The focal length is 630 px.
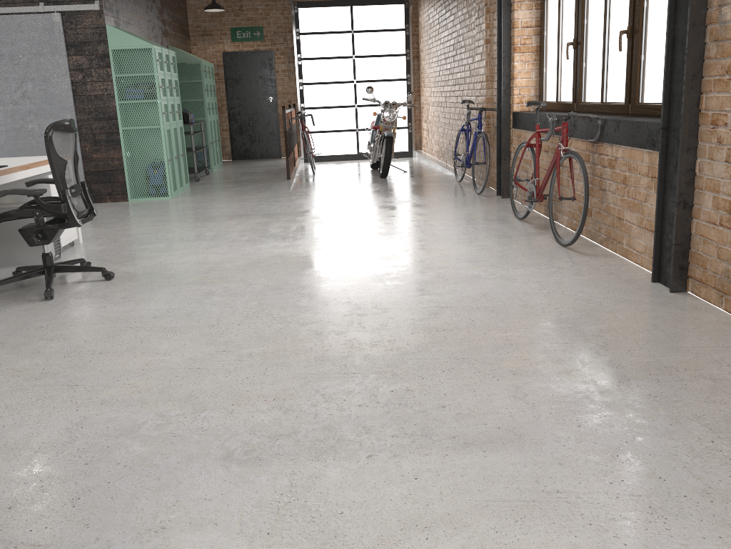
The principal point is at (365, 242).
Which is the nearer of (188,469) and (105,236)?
(188,469)

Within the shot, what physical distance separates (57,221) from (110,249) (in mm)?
1147

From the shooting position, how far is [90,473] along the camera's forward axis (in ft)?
6.68

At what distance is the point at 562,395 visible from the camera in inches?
94.7

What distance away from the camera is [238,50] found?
40.4 ft

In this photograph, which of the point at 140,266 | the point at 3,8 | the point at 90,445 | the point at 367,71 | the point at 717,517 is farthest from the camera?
the point at 367,71

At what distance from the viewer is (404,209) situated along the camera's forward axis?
253 inches

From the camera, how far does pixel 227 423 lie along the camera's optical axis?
231 cm

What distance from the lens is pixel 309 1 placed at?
12.2 meters

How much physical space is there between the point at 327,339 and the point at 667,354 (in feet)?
5.01

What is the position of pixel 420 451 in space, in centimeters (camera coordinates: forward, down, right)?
(207, 68, 18)

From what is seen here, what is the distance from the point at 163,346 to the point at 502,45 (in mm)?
4855

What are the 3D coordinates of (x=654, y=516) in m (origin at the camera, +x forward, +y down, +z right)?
(1.71, 0.74, 0.78)

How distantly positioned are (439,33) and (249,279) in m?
7.36

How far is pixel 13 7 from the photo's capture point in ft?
23.8

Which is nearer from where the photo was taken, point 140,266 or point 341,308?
point 341,308

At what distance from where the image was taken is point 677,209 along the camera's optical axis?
134 inches

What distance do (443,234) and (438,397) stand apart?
2878mm

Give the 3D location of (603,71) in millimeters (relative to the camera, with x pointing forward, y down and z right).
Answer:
(4995, -1346, 1881)

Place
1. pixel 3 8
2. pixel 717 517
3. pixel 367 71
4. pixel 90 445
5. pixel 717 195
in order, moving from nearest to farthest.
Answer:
pixel 717 517 → pixel 90 445 → pixel 717 195 → pixel 3 8 → pixel 367 71

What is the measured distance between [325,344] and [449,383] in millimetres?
702

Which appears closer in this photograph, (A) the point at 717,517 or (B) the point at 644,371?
(A) the point at 717,517

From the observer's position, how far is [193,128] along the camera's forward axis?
1069 centimetres
